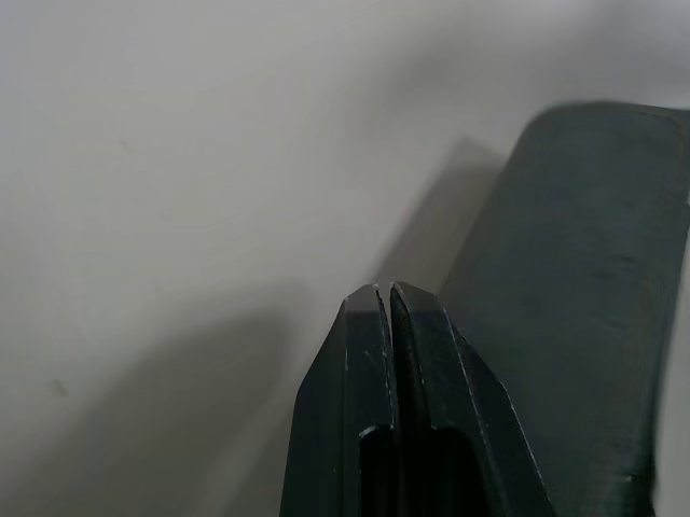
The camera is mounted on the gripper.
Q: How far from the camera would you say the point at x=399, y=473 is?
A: 6.2 cm
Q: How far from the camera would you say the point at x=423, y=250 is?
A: 13.9 cm
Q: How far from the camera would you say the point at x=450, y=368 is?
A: 6.5 cm
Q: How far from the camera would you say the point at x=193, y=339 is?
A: 10.8 cm
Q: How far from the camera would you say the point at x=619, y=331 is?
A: 9.9 cm
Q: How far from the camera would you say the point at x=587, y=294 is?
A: 10.5 cm
